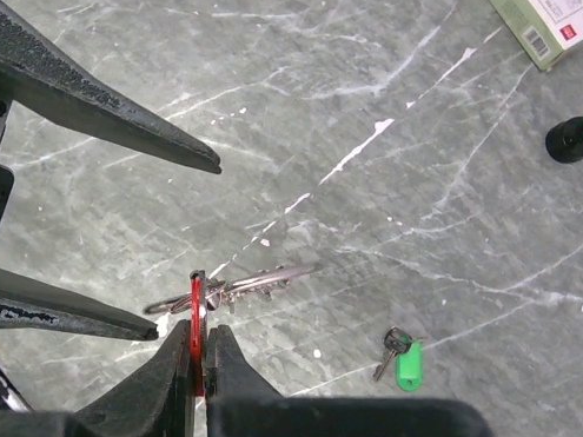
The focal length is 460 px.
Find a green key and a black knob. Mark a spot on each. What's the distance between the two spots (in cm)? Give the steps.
Green key: at (410, 361), depth ≈ 42.4 cm
Black knob: at (570, 139), depth ≈ 43.3 cm
Offset across the image ≈ 26.0 cm
Depth offset = 43.3 - 42.4 = 0.9 cm
Distance = sqrt(offset across the image^2 + depth offset^2) = sqrt(26.0^2 + 0.9^2) = 26.0 cm
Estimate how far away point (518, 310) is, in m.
0.44
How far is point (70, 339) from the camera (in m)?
0.41
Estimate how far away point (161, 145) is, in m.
0.14
